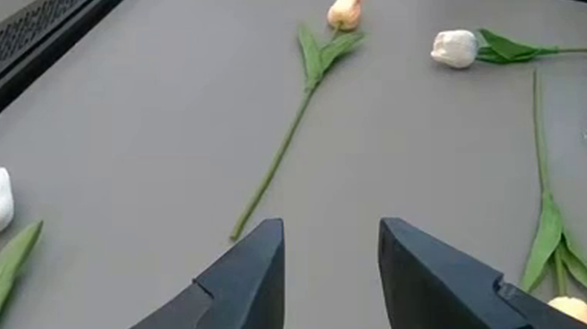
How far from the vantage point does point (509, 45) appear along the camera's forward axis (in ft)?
1.636

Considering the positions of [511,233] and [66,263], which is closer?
[66,263]

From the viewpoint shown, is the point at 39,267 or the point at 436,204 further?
the point at 436,204

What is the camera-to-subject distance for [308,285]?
0.311m

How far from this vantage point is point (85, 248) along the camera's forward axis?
316mm

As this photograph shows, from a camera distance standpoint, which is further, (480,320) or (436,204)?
(436,204)

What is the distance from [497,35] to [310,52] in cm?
18.8

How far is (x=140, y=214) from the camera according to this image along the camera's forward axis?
338 mm

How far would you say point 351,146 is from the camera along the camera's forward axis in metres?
0.403

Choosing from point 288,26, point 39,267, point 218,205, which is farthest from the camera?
point 288,26

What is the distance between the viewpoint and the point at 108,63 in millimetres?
452

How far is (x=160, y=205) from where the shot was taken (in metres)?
0.344

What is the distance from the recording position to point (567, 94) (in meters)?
0.476

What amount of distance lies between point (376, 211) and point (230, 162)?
4.52 inches

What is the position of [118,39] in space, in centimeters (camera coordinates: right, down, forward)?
(-17.1, -12.3, 48.1)

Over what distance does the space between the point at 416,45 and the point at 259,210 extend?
0.271 metres

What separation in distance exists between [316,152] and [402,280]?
1.003ft

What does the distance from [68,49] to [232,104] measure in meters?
0.178

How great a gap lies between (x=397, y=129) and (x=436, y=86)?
0.079m

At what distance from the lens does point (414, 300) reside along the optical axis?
84 millimetres

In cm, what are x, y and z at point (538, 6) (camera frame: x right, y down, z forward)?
(29.0, -18.7, 58.7)

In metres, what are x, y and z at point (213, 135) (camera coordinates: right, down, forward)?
(-0.064, -0.023, 0.399)

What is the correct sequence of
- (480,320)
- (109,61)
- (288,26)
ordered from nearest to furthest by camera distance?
(480,320) < (109,61) < (288,26)
